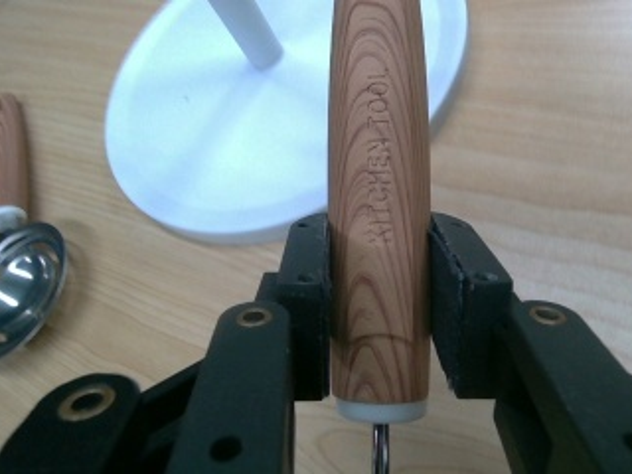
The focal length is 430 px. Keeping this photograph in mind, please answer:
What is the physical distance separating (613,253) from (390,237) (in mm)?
104

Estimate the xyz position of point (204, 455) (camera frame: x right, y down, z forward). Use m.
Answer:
(-0.012, 0.024, 0.048)

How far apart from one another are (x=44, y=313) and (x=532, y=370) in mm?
225

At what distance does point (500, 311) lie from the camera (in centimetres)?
7.2

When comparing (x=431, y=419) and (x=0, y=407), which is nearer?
(x=431, y=419)

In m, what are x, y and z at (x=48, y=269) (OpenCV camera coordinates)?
(-0.135, 0.017, 0.229)

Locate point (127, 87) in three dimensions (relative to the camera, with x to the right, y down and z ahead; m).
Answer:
(-0.112, -0.090, 0.267)

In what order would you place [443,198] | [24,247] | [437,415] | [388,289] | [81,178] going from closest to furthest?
[388,289]
[437,415]
[443,198]
[24,247]
[81,178]

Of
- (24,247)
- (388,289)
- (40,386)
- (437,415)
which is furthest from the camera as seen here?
(24,247)

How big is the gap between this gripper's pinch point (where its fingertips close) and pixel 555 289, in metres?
0.076

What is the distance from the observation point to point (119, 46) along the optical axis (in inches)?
12.19

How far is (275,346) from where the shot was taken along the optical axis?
0.065 metres

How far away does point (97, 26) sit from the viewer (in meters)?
0.331

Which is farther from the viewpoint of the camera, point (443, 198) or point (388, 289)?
point (443, 198)

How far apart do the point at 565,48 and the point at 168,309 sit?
215 millimetres

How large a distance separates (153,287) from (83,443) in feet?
0.552

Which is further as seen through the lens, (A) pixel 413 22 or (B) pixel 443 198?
(B) pixel 443 198

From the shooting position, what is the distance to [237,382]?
0.191 ft

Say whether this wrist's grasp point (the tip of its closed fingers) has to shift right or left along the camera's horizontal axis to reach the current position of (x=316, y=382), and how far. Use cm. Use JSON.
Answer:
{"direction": "left", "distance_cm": 1.8}

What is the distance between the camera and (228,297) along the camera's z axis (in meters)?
0.195

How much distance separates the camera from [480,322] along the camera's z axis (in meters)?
0.073

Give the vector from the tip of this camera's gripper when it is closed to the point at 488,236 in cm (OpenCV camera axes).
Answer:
(4.9, -0.7, 5.0)

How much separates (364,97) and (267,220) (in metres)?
0.105

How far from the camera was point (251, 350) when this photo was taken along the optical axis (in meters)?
0.064

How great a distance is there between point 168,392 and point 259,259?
130mm

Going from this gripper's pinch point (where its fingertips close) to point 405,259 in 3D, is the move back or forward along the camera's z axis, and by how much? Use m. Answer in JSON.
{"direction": "back", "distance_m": 0.022}

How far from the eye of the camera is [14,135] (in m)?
0.289
